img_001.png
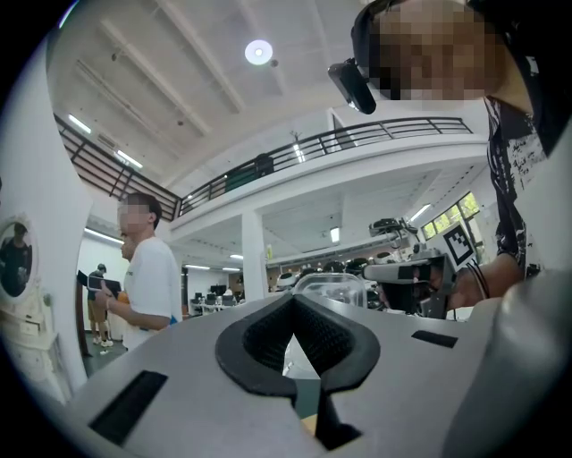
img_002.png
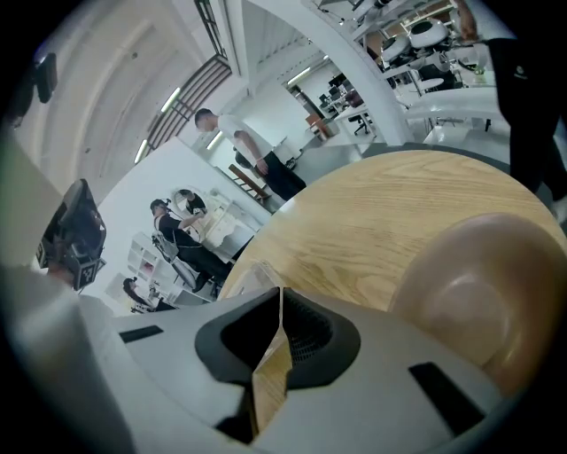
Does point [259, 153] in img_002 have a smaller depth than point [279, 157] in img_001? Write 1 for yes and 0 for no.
1
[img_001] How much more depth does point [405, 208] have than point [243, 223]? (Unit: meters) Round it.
1.0
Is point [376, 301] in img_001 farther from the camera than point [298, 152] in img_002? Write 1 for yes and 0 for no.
0
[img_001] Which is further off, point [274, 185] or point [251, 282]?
point [274, 185]
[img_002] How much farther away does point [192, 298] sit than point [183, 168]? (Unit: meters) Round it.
0.6
